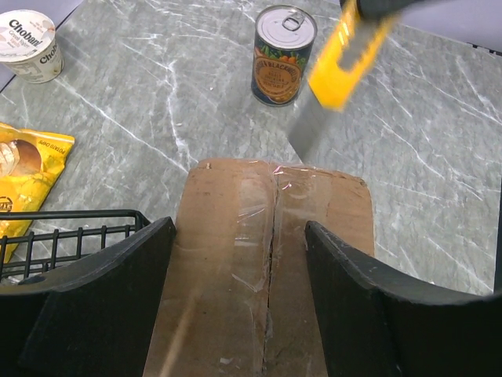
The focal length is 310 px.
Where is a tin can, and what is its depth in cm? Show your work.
Pixel: (286, 29)
Edge pixels: (253, 53), (308, 57)
Size in pixels = √((308 − 253)² + (57 − 53)²) = 55 px
Actual size ≈ 6.8 cm
Distance = focal length × actual size ÷ size in pixels = 310 × 6.8 ÷ 55 = 38.3 cm
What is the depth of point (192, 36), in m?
0.50
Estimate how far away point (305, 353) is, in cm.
12.9
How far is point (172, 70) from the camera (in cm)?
46.6
